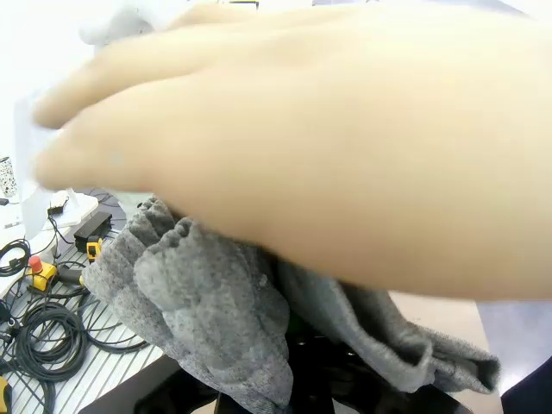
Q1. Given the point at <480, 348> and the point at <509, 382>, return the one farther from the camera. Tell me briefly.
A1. Probably the point at <509, 382>.

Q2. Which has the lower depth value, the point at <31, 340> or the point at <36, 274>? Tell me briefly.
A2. Should be the point at <31, 340>.

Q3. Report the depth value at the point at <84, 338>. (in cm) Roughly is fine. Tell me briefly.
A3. It's about 59cm away.

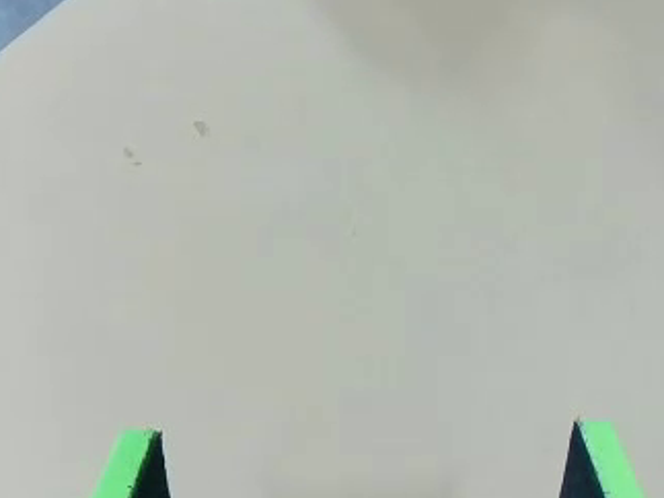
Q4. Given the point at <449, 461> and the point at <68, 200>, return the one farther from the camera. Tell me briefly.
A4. Probably the point at <68, 200>.

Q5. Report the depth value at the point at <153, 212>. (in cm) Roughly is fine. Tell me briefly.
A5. It's about 51cm away.

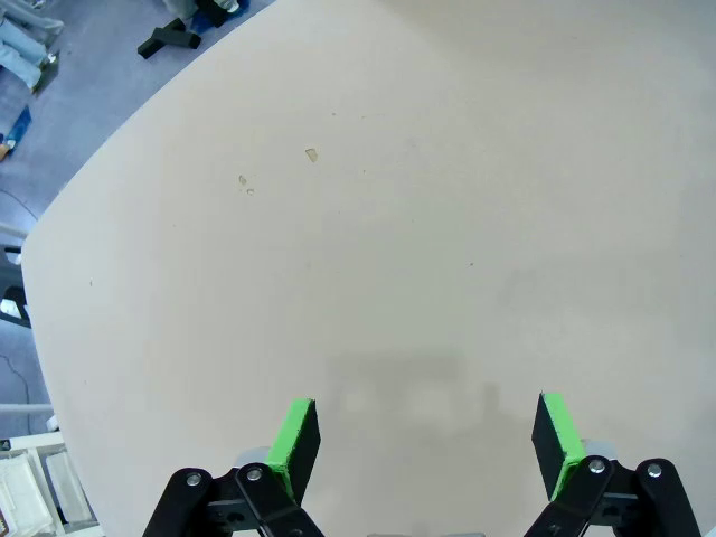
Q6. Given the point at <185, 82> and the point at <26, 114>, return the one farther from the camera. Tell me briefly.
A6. Probably the point at <26, 114>.

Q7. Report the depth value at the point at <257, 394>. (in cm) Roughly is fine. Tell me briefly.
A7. It's about 27cm away.

